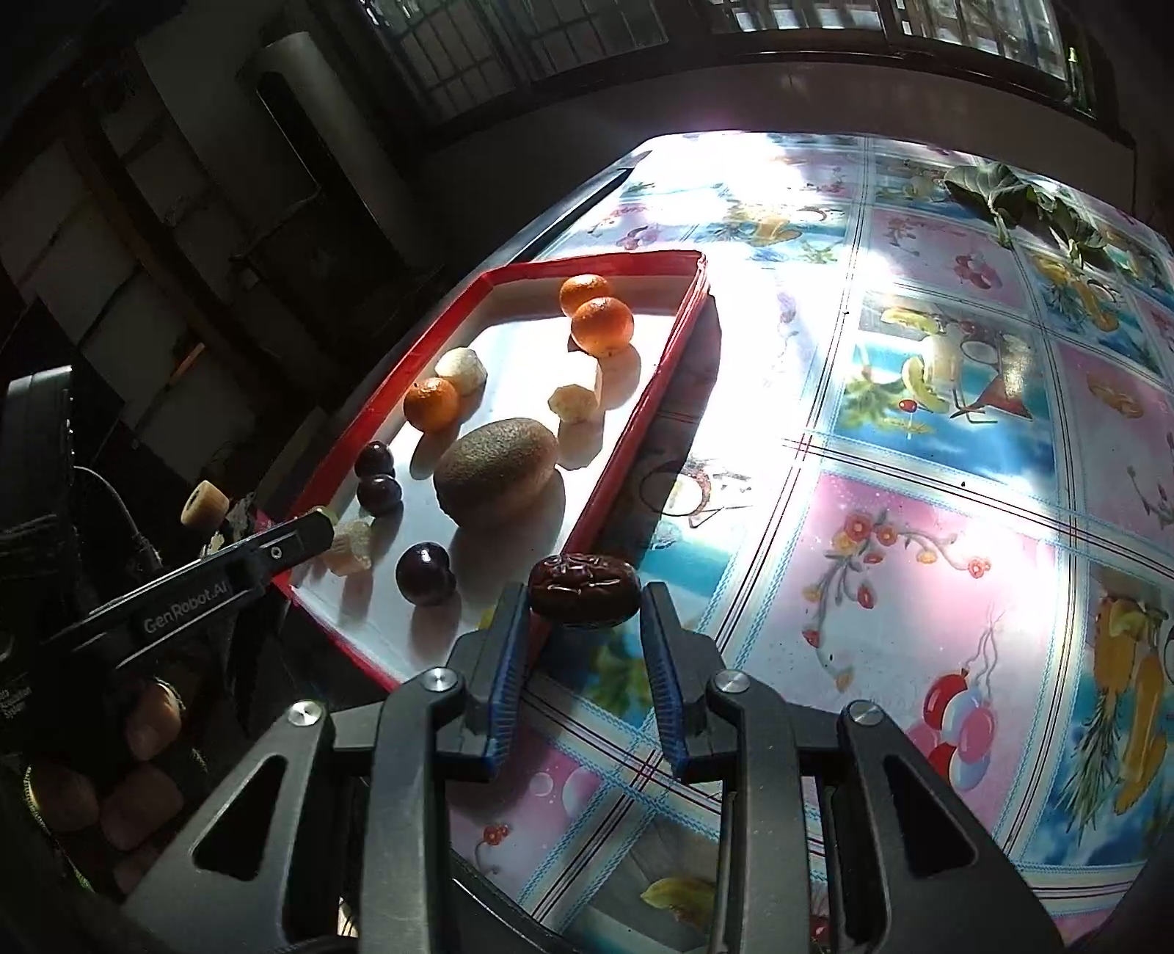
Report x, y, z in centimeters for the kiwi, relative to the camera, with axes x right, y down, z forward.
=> (-3.9, -0.4, 19.2)
